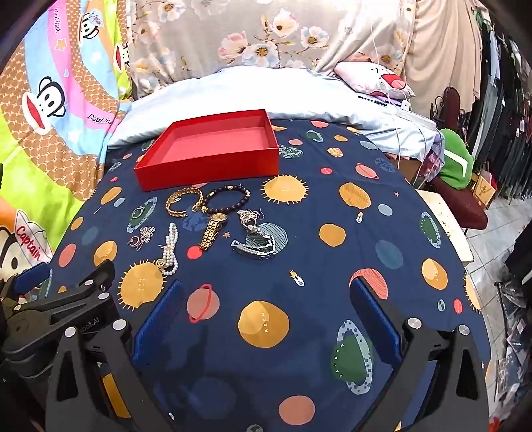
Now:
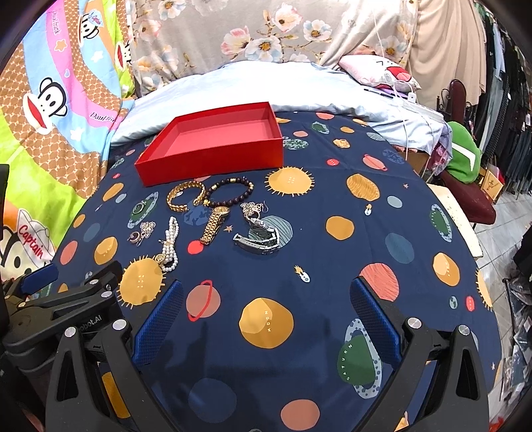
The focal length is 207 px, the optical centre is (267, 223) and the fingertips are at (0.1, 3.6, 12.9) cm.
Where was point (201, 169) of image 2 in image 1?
[199, 176]
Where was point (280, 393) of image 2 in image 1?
[277, 390]
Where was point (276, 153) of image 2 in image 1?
[272, 161]
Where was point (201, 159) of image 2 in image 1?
[198, 166]
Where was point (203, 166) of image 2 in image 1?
[200, 172]
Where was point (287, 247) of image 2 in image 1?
[283, 253]
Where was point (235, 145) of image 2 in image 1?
[232, 153]
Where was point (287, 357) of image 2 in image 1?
[283, 356]
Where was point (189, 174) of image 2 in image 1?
[187, 181]
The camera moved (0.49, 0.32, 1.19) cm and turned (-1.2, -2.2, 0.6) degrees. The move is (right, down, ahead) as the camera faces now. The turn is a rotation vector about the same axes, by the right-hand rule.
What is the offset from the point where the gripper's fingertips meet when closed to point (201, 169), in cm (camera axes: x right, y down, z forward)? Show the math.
Same point in image 1: (199, 176)
Lens distortion: small
Corrected for the turn = (199, 176) rotated by (1.2, 2.2, -0.6) degrees = (207, 173)
Shift in x = 207 − 201 = 6 px, too small to triangulate
Estimated depth ≈ 30.1 cm
Right of the camera ≈ -10.1 cm
Down from the camera ≈ -8.4 cm
From the fingertips = (right, down, depth) − fingertips = (-10.1, -8.4, 30.1) − (0.1, 3.6, 12.9) = (-10.2, -12.0, 17.2) cm
Between the fingers? no
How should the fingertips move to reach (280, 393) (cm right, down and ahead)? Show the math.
Same point in image 1: (277, 390)
Lens distortion: large, but it has little effect on this depth
Corrected for the turn = (277, 390) rotated by (1.2, 2.2, -0.6) degrees = (286, 383)
Shift in y = 383 − 393 = -10 px
Pixels from centre = 383 − 223 = 160 px
Depth = (focal length × move down − pixels from centre × move ahead) ÷ shift = (207 × 0.32 − 160 × 1.19) ÷ (-10) = (66.24 − 190.4) ÷ (-10) = -124.16 ÷ (-10) = 12.4 cm
Right of the camera ≈ 1.1 cm
Down from the camera ≈ 13.8 cm
From the fingertips = (right, down, depth) − fingertips = (1.1, 13.8, 12.4) − (0.1, 3.6, 12.9) = (1.0, 10.2, -0.5) cm
Between the fingers? no
